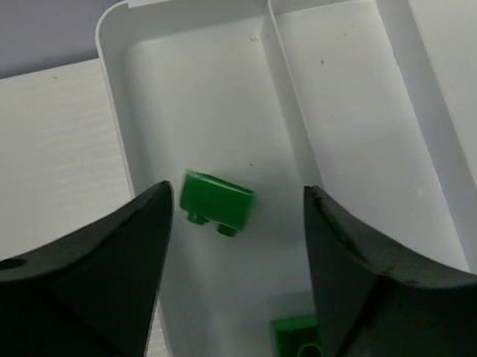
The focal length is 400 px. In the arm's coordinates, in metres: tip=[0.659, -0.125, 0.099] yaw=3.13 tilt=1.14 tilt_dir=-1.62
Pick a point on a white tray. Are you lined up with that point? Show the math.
White tray: pixel (412, 90)
Where the gripper would land, going straight down: (233, 204)
Error right in the image ~ 0.108 m
Error up in the image ~ 0.074 m
Image right, in the arm's axes = (cos(yaw), sin(yaw)) = (cos(3.13), sin(3.13)) = (-1.000, 0.012)
Image up, in the arm's axes = (-sin(yaw), cos(yaw)) = (-0.012, -1.000)
Move = error right * image right + error up * image up = 0.108 * (-1.000, 0.012) + 0.074 * (-0.012, -1.000) = (-0.109, -0.073) m
New position = tip + move = (0.659, -0.125) + (-0.109, -0.073) = (0.550, -0.198) m
Length of the move = sqrt((-0.109)**2 + (-0.073)**2) = 0.131 m
Lined up (within 0.02 m)? 0.131 >= 0.02, so no
